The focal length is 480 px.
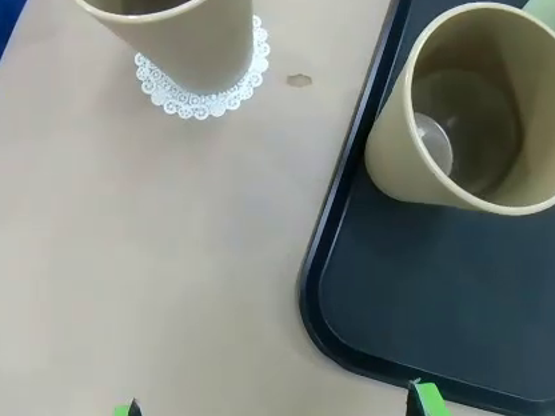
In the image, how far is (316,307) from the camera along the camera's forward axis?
0.322 metres

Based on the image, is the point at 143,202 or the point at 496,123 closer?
the point at 496,123

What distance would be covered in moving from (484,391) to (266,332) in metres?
0.170

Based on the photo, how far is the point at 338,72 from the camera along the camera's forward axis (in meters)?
0.331

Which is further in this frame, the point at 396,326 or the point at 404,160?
the point at 396,326

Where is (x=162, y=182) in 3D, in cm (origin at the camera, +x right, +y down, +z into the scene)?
(-8.0, -1.9, 32.9)

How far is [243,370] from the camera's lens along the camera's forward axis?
0.325 meters

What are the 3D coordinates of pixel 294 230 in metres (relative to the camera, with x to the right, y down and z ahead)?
(0.011, 0.015, 0.328)

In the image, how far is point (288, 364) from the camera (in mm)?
325

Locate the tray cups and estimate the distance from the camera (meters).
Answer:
(486, 111), 0.261 meters

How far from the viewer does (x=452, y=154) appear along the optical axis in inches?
12.44

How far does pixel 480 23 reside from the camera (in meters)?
0.184

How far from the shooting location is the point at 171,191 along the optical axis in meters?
0.329

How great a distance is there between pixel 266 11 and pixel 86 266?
224 mm

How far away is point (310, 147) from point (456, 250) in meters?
0.125

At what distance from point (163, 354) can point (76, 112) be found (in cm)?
18.7

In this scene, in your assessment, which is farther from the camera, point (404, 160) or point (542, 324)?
point (542, 324)

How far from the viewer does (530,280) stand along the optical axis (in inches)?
12.69
